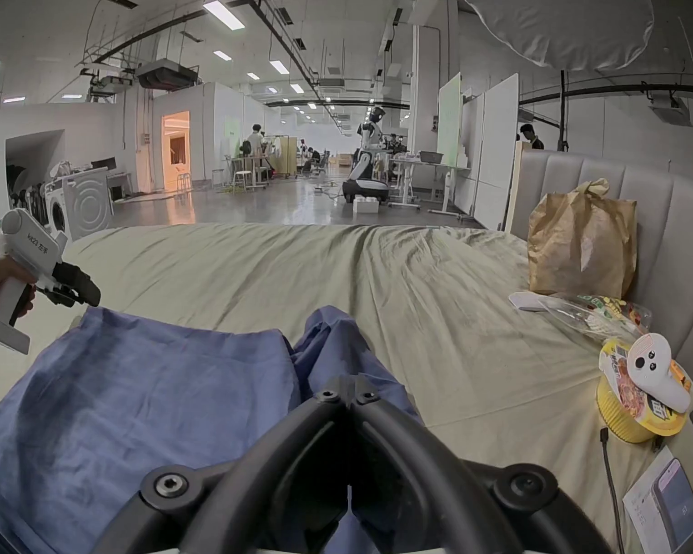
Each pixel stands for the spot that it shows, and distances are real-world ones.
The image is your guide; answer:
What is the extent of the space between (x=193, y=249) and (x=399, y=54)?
23.583ft

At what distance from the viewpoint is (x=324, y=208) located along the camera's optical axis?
363.3cm

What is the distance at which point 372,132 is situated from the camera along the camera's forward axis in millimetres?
3433

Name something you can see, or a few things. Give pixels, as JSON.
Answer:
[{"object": "padded headboard", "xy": [691, 250]}, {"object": "brown paper bag", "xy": [582, 245]}]

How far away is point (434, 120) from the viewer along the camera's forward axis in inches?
184.34

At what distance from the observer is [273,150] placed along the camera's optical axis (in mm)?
6125

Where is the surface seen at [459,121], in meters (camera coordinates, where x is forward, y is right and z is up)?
(2.959, 1.581, 2.167)

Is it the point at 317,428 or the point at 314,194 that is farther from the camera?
the point at 314,194

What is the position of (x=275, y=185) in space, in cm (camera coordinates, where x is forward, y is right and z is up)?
(560.3, -165.7, 211.0)

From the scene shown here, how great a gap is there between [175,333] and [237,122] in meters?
7.566

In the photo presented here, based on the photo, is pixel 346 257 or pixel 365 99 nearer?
pixel 346 257

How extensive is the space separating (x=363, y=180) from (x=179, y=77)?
570.7 cm

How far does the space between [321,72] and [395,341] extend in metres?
7.936

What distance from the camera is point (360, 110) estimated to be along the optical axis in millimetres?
5894

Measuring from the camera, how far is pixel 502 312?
0.414 m

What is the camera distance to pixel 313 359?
0.282m

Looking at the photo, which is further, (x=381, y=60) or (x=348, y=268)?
(x=381, y=60)

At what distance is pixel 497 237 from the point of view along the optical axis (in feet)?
2.726
